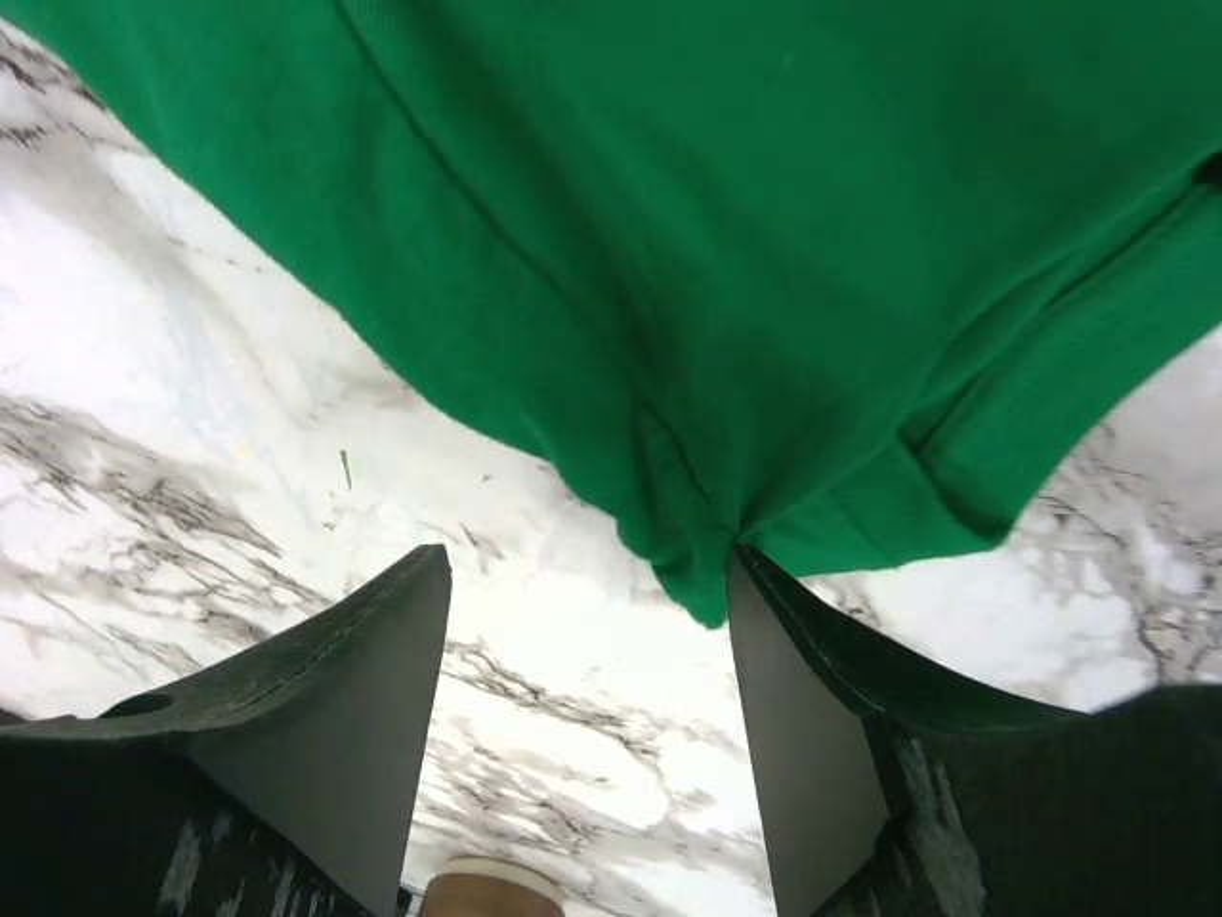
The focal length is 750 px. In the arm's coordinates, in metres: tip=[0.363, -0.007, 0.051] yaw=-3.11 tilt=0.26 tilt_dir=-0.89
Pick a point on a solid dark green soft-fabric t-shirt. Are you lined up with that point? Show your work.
Solid dark green soft-fabric t-shirt: pixel (804, 272)
Where the gripper would land: (599, 509)
Offset right in the image ≈ 0.038 m
Offset up in the image ≈ 0.050 m
Image right, in the arm's axes = (cos(yaw), sin(yaw)) = (cos(-3.11), sin(-3.11)) = (-1.000, -0.032)
Image up, in the arm's axes = (-sin(yaw), cos(yaw)) = (0.032, -1.000)
Move = offset right × image right + offset up × image up = 0.038 × (-1.000, -0.032) + 0.050 × (0.032, -1.000) = (-0.036, -0.051) m
Target = tip + move = (0.363, -0.007) + (-0.036, -0.051) = (0.327, -0.058) m
Length of the move = √((-0.036)² + (-0.051)²) = 0.062 m
Lined up (within 0.02 m)? 0.062 ≥ 0.02, so no
